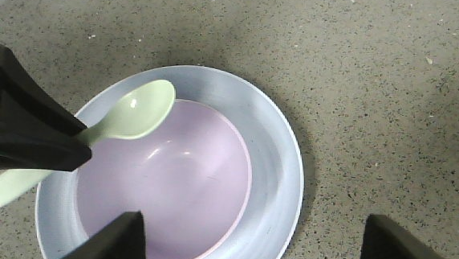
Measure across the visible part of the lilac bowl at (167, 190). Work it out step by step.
Actual span ≈ 13.2 cm
Endpoints: (88, 234), (246, 148)
Apparent span = √((246 − 88)² + (234 − 148)²) = 180 px
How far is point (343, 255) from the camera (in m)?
0.323
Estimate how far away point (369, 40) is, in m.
0.409
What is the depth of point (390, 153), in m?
0.356
